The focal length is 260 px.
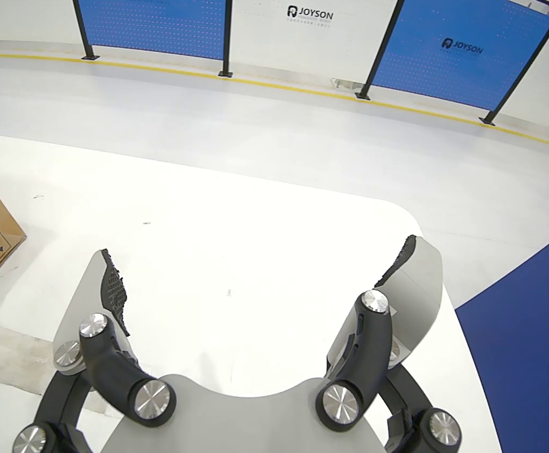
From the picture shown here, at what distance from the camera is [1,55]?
7.350 feet

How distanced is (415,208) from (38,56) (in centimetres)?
362.7

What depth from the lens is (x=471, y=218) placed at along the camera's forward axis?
5.292 ft

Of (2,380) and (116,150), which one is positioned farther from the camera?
(116,150)

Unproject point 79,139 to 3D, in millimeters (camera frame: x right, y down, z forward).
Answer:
(-1236, -549, 1525)

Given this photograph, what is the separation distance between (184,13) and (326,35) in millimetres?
1275

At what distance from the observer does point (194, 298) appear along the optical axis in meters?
0.30

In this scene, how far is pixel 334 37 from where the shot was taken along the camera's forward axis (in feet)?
7.57

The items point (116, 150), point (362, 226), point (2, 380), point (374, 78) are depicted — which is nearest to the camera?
point (2, 380)

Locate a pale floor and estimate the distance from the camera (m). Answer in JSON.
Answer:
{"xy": [250, 128], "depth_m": 1.897}

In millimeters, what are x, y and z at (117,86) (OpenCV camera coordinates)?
(-1343, -1183, 2063)

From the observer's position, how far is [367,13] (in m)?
2.17

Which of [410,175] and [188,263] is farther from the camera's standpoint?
[410,175]

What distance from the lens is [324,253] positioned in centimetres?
38.1

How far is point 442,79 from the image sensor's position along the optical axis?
254.8 cm

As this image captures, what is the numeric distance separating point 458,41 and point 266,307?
3.17 meters

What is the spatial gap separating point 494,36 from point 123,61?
3.55m

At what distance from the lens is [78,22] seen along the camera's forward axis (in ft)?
7.17
